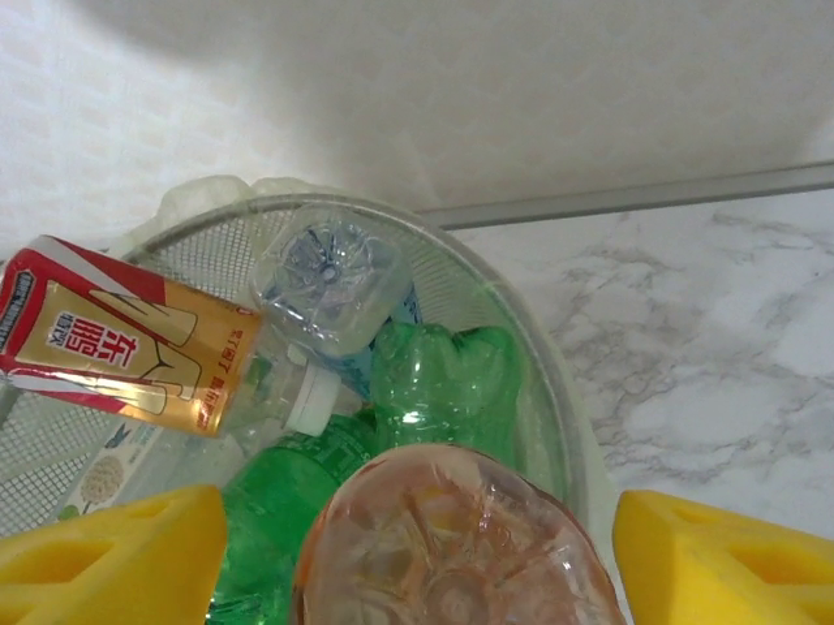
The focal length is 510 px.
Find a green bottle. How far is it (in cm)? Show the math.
Location: (445, 387)
Edges: (370, 385), (516, 398)
Size in pixels = sqrt((516 - 370)**2 + (398 - 385)**2) = 147 px
Actual size ~ 5.7 cm
Depth = focal length * actual size / size in pixels = 510 * 5.7 / 147 = 19.8 cm
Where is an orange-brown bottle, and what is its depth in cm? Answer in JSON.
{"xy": [435, 537], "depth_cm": 10.0}
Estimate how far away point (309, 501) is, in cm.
20.2
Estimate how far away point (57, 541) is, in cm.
7.0
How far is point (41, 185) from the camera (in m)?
0.546
